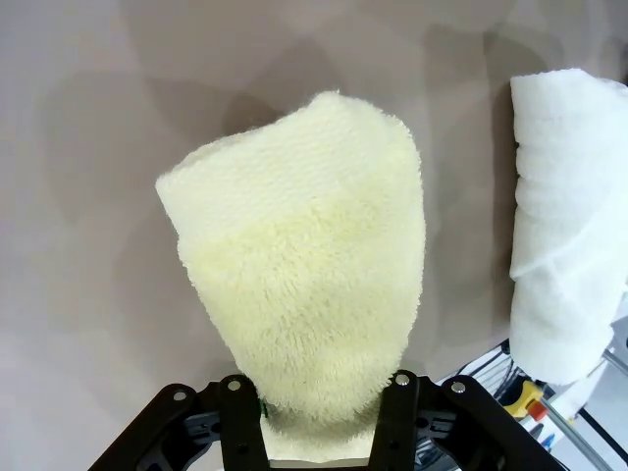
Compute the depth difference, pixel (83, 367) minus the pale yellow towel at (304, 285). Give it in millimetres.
Around 61 mm.
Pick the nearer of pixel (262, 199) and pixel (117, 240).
Pixel (262, 199).
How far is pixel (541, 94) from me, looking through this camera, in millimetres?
Around 133 mm.
